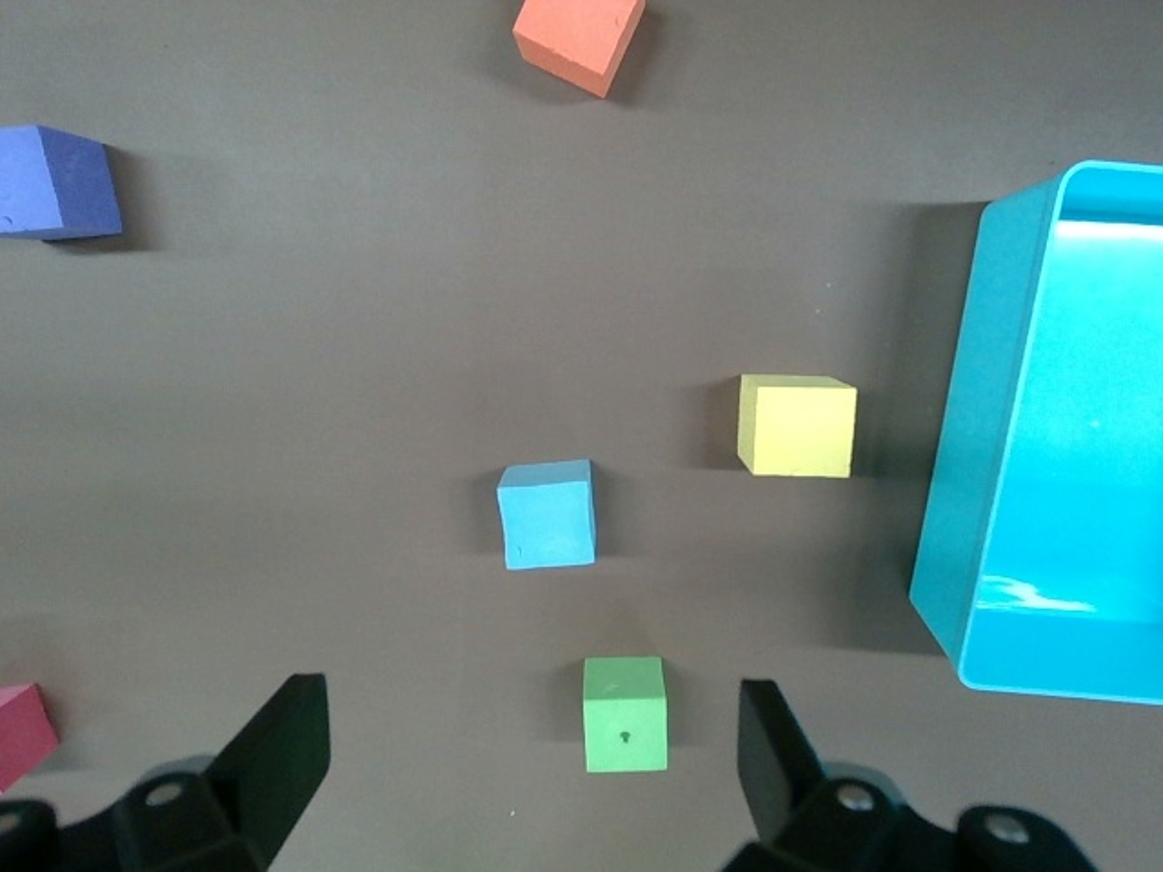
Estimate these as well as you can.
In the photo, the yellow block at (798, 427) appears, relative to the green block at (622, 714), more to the right.
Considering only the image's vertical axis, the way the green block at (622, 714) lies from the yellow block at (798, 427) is down.
